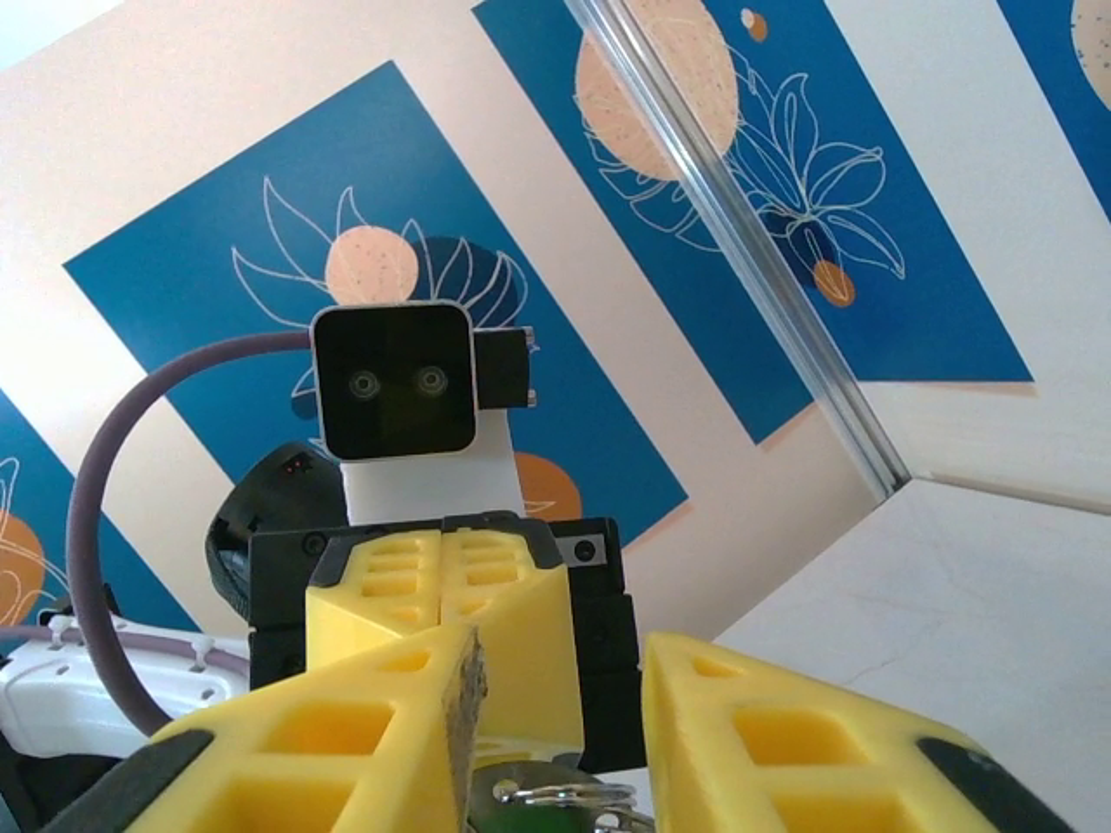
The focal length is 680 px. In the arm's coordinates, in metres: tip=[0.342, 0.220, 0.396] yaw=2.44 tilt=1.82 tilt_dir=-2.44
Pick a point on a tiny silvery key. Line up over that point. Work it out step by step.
Tiny silvery key: at (582, 795)
Going straight down, the gripper lands: below the image
Error right in the image ≈ -0.013 m
Error up in the image ≈ 0.010 m
Image right, in the arm's axes = (cos(yaw), sin(yaw)) = (cos(2.44), sin(2.44)) = (-0.764, 0.645)
Image up, in the arm's axes = (-sin(yaw), cos(yaw)) = (-0.645, -0.764)
Move = error right * image right + error up * image up = -0.013 * (-0.764, 0.645) + 0.010 * (-0.645, -0.764) = (0.003, -0.016) m
Target = tip + move = (0.342, 0.220) + (0.003, -0.016) = (0.345, 0.204) m
Distance to move = sqrt(0.003^2 + (-0.016)^2) = 0.016 m
Lined up before the move (within 0.02 m)? 0.016 < 0.02, so yes
